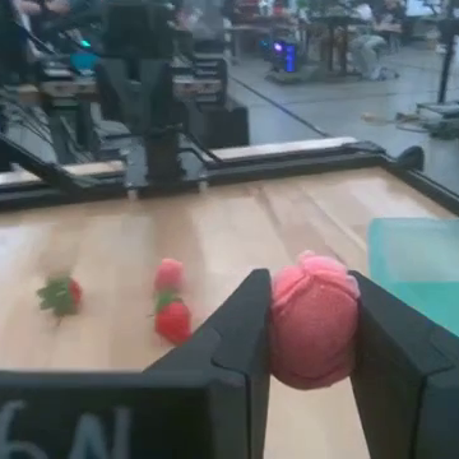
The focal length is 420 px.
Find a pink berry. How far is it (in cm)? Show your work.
Position in the image: (311, 318)
Endpoints: (311, 388), (317, 256)
Size in the image = sqrt((317 - 311)**2 + (388 - 256)**2) = 132 px
Physical size ~ 2.8 cm
Depth = focal length * physical size / size in the image = 420 * 2.8 / 132 = 8.9 cm
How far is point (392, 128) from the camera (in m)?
3.70
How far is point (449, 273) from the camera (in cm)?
41.5
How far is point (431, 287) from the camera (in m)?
0.41
